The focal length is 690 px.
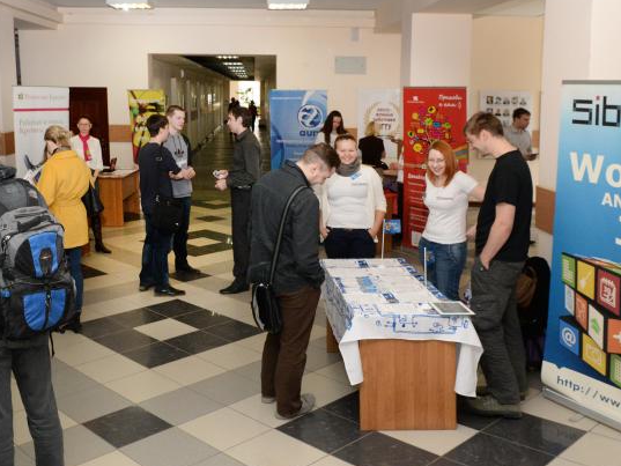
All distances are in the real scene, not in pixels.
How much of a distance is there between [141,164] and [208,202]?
20.2 feet

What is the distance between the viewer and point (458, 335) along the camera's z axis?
3646 millimetres

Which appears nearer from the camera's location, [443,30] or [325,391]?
[325,391]

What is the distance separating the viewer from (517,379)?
13.6 feet

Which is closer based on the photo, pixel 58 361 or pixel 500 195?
pixel 500 195

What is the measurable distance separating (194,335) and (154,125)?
1.95 m

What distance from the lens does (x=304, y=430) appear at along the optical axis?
3772 mm

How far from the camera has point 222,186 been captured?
627cm

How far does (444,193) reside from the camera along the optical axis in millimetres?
4590

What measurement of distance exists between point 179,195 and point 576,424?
391 cm

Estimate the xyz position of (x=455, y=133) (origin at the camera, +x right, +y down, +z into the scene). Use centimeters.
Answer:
(157, -108, 780)

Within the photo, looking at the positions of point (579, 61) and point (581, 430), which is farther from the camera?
point (579, 61)

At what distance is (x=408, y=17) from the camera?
373 inches

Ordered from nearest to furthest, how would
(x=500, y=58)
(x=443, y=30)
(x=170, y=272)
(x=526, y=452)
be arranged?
(x=526, y=452), (x=170, y=272), (x=443, y=30), (x=500, y=58)

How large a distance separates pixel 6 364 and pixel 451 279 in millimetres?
2996

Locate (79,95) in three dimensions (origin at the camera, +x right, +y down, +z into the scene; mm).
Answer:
(-4027, -2399, 11895)

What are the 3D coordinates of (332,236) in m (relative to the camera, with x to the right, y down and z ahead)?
(0.15, 0.03, 5.01)

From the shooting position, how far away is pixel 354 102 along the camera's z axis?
12708 millimetres

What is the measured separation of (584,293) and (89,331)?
3611mm

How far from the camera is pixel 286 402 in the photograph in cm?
388

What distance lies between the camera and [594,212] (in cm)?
389

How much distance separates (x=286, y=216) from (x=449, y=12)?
6.39 m

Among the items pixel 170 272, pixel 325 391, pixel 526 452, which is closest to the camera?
pixel 526 452
